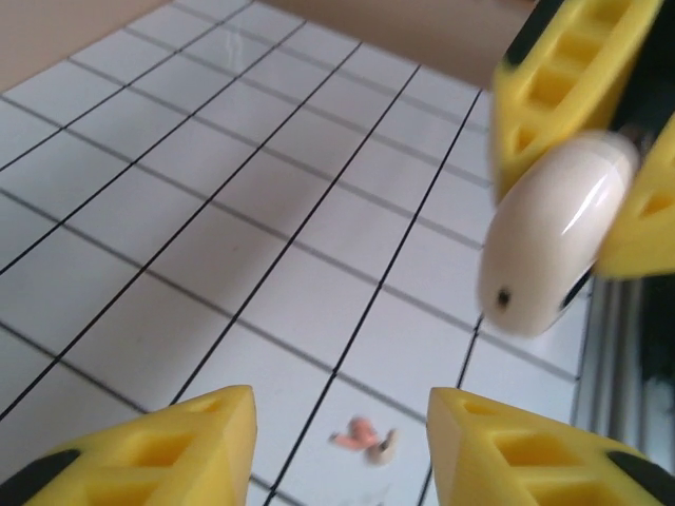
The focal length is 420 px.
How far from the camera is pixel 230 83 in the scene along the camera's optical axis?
0.557 metres

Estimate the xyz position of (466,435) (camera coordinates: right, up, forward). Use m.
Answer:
(0.022, -0.031, 0.070)

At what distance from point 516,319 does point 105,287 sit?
1.205 ft

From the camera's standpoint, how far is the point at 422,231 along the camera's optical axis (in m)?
0.454

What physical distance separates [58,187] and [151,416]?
0.445 metres

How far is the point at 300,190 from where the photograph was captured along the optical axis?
466 mm

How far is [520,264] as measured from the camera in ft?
0.302

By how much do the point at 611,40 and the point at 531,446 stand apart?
0.316 ft

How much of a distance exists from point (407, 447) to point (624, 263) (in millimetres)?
275

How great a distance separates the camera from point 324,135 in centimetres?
52.3

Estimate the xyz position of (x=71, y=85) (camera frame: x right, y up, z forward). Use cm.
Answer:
(-33.0, 21.1, 51.5)

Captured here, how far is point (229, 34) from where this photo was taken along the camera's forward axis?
24.61 inches

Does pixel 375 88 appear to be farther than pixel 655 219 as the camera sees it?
Yes

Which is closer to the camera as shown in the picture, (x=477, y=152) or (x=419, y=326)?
(x=419, y=326)

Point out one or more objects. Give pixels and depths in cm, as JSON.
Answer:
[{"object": "case", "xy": [554, 248], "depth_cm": 8.7}, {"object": "earbud", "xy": [364, 436], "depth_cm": 32.5}]

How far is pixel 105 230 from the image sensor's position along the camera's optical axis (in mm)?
404

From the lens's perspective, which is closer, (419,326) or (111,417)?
(111,417)

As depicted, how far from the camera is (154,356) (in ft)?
1.122
